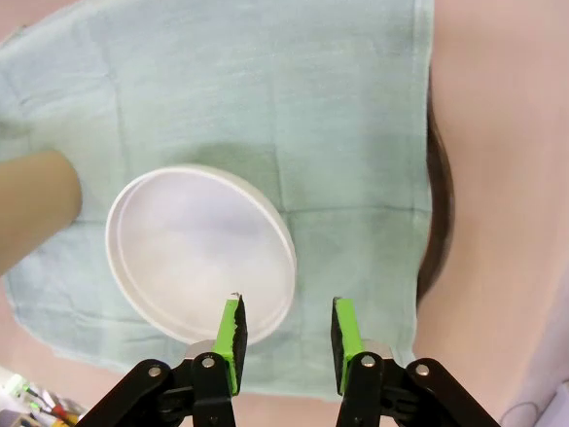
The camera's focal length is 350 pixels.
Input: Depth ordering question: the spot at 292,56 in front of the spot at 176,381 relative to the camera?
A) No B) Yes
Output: A
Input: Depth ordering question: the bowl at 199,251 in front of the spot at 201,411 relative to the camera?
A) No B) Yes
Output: A
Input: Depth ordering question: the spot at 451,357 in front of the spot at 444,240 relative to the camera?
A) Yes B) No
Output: B
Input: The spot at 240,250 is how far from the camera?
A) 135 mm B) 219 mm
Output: B
